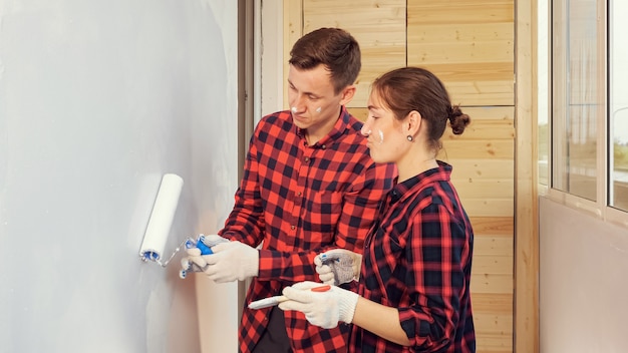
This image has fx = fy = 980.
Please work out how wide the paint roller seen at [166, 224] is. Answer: ~0.23 m
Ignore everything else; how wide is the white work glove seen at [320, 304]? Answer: ~0.09 m
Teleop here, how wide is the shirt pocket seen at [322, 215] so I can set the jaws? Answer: ~0.12 m
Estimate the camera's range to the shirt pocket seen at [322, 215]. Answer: ~2.55 m
